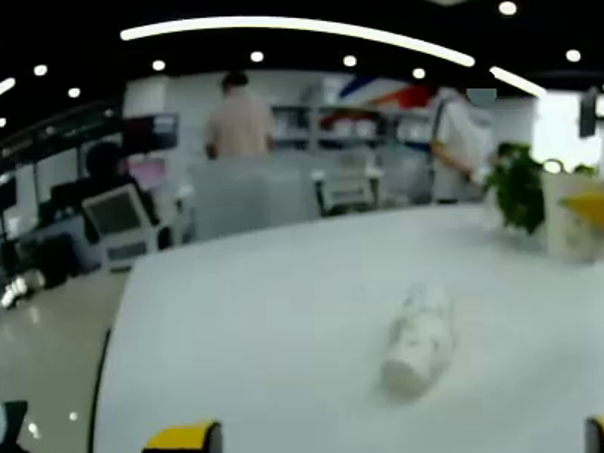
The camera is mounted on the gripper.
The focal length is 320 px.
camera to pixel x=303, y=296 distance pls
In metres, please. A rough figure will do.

Maybe 0.58 metres.

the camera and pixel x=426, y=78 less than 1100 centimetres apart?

yes

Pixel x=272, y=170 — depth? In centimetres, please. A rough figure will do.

Looks like 116 centimetres.

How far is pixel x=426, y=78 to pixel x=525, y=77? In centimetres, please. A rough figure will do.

I'd say 210 centimetres.

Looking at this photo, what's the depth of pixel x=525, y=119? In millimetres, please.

Roughly 4737 millimetres from the viewpoint.

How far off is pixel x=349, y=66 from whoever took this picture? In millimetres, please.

5397 millimetres or so.

